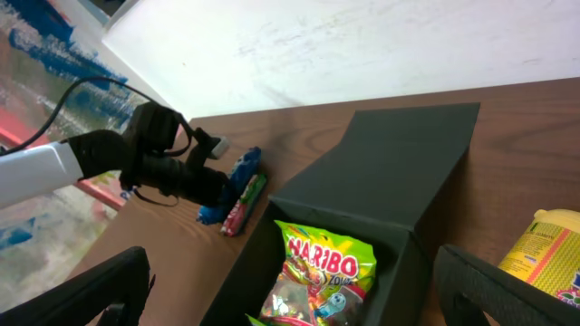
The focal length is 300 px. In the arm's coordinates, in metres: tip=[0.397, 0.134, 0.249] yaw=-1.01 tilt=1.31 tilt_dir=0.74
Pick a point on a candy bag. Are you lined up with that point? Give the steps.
Candy bag: pixel (324, 281)
Going straight down, the gripper lands: below the image
Error right in the image ~ -0.103 m
Error up in the image ~ 0.116 m
Image right, in the arm's axes = (cos(yaw), sin(yaw)) = (cos(-1.01), sin(-1.01)) = (0.532, -0.847)
Image up, in the arm's axes = (-sin(yaw), cos(yaw)) = (0.847, 0.532)
Move = error right * image right + error up * image up = -0.103 * (0.532, -0.847) + 0.116 * (0.847, 0.532) = (0.043, 0.149) m
Target = tip + move = (0.397, 0.134) + (0.043, 0.149) = (0.440, 0.283) m
Distance to move = sqrt(0.043**2 + 0.149**2) = 0.155 m
Lined up (within 0.02 m)? 0.155 >= 0.02, so no
